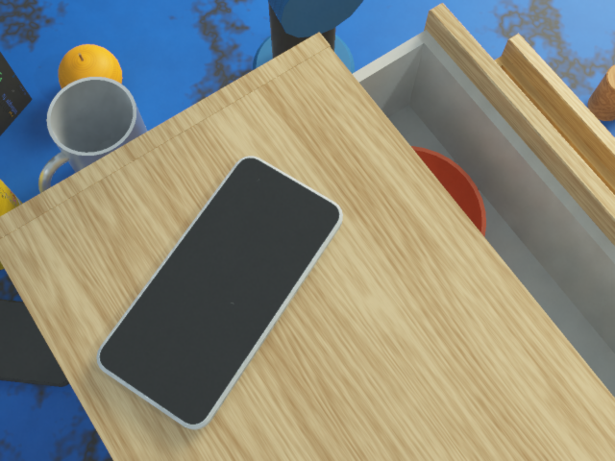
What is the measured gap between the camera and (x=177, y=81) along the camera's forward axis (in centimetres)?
77.9

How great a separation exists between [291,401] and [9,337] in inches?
14.65

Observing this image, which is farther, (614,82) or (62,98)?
(614,82)

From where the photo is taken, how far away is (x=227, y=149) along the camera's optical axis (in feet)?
1.518

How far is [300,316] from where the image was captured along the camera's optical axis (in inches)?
16.79

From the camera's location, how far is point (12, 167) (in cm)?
74.5

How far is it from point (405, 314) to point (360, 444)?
75 mm

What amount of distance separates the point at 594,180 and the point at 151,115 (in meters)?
0.454

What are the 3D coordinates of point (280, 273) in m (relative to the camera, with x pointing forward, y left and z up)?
(0.427, 0.015, -0.024)

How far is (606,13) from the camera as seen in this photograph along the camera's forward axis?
80.7cm

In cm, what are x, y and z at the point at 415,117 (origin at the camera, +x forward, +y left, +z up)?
(60.7, -8.7, 9.0)

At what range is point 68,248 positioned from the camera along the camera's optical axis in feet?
1.446

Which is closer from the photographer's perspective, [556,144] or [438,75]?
[556,144]

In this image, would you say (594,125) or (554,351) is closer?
(554,351)

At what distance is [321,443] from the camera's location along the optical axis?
402 mm

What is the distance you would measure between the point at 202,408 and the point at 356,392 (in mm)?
83

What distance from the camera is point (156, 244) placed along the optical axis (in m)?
0.441
